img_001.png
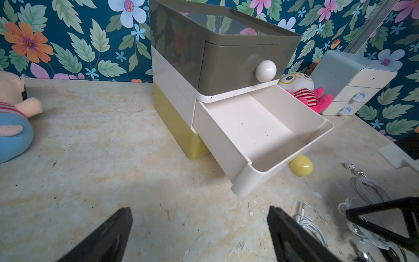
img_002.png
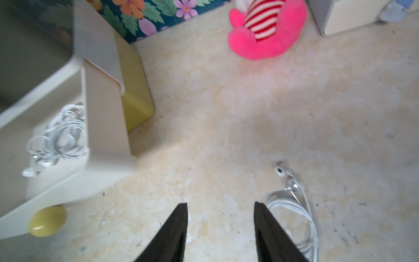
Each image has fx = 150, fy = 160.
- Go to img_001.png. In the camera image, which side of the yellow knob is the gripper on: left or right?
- Left.
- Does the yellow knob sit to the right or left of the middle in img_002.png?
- Left.
